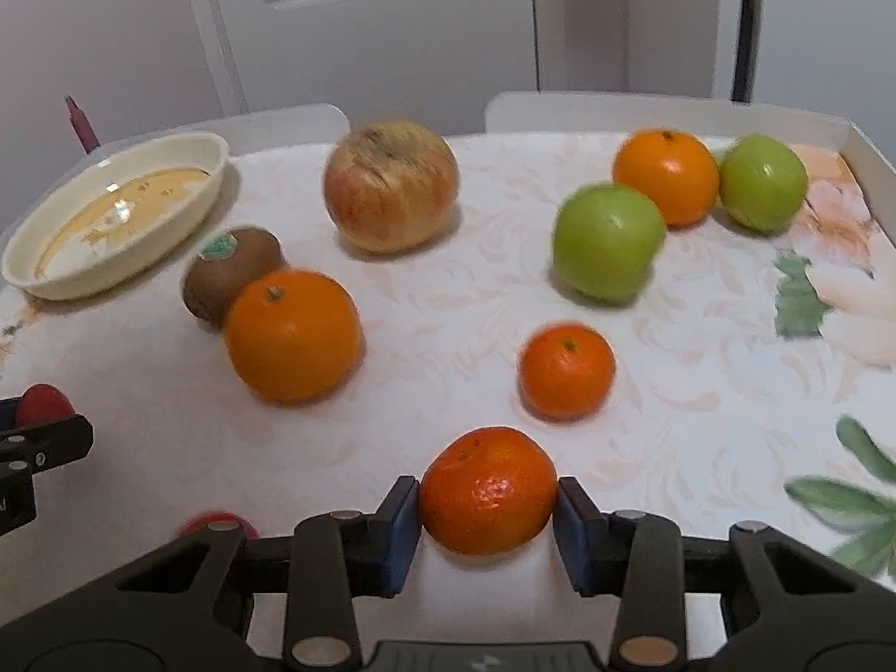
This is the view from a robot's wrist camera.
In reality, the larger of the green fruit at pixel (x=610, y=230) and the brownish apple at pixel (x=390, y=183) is the brownish apple.
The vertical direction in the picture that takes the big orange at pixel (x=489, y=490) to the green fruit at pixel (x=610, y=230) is up.
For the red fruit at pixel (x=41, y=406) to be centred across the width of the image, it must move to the right.
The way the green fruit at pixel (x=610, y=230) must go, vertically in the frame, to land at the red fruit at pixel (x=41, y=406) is down.
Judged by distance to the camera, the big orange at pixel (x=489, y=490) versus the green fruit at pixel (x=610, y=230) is closer.
